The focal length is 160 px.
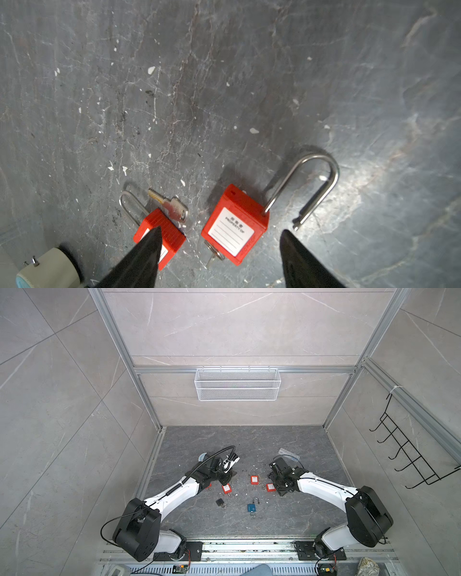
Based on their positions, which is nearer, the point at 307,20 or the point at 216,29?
the point at 307,20

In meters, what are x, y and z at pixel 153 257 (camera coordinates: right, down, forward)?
(-0.030, 0.049, 0.074)

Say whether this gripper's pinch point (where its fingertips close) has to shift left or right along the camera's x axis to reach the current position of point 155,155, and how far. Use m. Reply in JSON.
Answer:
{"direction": "left", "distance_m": 0.065}

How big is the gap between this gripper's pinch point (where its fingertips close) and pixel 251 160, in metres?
0.06

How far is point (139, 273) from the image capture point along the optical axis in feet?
0.21

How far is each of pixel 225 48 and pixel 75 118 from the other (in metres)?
0.21

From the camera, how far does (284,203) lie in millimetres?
126

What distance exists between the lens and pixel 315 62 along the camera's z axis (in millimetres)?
99

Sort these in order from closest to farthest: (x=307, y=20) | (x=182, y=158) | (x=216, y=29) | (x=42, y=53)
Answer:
(x=307, y=20), (x=216, y=29), (x=182, y=158), (x=42, y=53)

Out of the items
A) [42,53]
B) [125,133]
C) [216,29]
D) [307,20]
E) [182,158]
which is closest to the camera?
[307,20]

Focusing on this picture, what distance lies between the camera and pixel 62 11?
17.3 centimetres

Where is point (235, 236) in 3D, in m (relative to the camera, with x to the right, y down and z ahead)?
(0.011, 0.068, 0.127)

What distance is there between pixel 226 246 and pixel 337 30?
15.7 cm

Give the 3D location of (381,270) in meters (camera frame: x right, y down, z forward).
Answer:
(0.108, 0.080, 0.109)

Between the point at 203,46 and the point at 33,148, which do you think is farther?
the point at 33,148

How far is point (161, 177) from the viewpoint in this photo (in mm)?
169

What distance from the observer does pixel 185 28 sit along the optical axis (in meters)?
0.13

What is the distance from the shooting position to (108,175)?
0.667 feet

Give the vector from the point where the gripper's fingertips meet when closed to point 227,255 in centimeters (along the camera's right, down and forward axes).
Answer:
(0.7, 3.6, 3.9)

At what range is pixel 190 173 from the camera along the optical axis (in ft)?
0.51

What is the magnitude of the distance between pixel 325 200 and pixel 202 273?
0.482ft

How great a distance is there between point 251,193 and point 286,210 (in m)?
0.03

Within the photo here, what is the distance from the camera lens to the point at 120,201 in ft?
0.67

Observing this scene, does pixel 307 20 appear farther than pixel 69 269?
No

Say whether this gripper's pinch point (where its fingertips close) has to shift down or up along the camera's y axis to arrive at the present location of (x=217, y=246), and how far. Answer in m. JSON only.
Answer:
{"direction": "down", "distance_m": 0.029}

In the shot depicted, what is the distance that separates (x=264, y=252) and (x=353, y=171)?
3.72 inches

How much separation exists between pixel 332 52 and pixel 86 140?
0.27 meters
